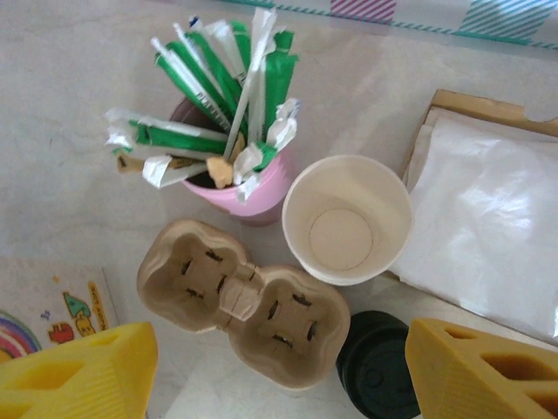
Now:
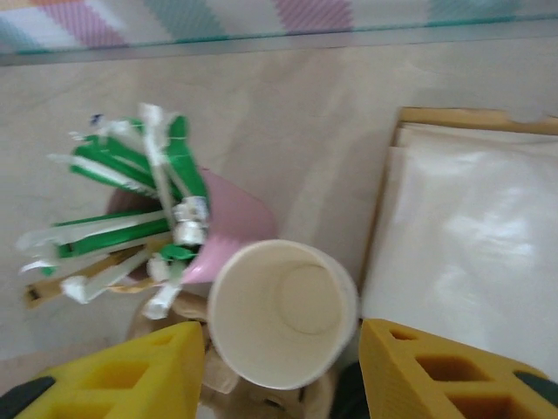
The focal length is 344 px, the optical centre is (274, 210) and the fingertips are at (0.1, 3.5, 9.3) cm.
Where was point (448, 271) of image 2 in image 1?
[460, 234]
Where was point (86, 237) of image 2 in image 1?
[164, 129]
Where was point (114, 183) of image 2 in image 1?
[187, 91]
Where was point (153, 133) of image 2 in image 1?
[267, 37]
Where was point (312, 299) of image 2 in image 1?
[342, 239]
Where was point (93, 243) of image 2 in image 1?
[164, 138]
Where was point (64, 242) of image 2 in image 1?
[150, 123]
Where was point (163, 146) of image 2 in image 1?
[270, 52]
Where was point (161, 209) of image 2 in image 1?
[221, 129]
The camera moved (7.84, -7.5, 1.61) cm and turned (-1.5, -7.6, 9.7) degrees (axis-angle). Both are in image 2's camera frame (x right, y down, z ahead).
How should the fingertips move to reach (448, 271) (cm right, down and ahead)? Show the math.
Match in image 1: (460, 234)
Lens distortion: small
Corrected for the turn = (460, 234) rotated by (1.5, 7.6, -9.7) degrees = (524, 188)
Disparity in y = 188 − 271 = -83 px
Pixels from centre = 188 − 210 = -22 px
Depth = (focal length × move down − pixels from centre × move ahead) ÷ disparity = (344 × (-7.5) − (-22) × 1.61) ÷ (-83) = (-2580 − (-35.42)) ÷ (-83) = -2544.58 ÷ (-83) = 30.7 cm
Right of the camera = (x − centre x) × depth ÷ focal length = (448 − 274) × 30.7 ÷ 344 = 15.5 cm
Down from the camera = (y − centre y) × depth ÷ focal length = (271 − 210) × 30.7 ÷ 344 = 5.4 cm
From the fingertips = (right, down, depth) − fingertips = (15.5, 5.4, 30.7) − (0.1, 3.5, 9.3) = (15.4, 1.9, 21.4) cm
Would the fingertips close on that exact spot? no
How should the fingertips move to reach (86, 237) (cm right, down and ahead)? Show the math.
Match in image 1: (164, 129)
Lens distortion: small
Corrected for the turn = (164, 129) rotated by (1.5, 7.6, -9.7) degrees = (200, 138)
Disparity in x = 200 − 86 = 114 px
Pixels from centre = 200 − 274 = -74 px
Depth = (focal length × move right − pixels from centre × move ahead) ÷ disparity = (344 × 7.84 − (-74) × 1.61) ÷ 114 = (2696.96 − (-119.14)) ÷ 114 = 2816.1 ÷ 114 = 24.7 cm
Right of the camera ≈ -13.7 cm
Down from the camera ≈ 2.0 cm
From the fingertips = (right, down, depth) − fingertips = (-13.7, 2.0, 24.7) − (0.1, 3.5, 9.3) = (-13.8, -1.5, 15.4) cm
Would the fingertips close on that exact spot? no
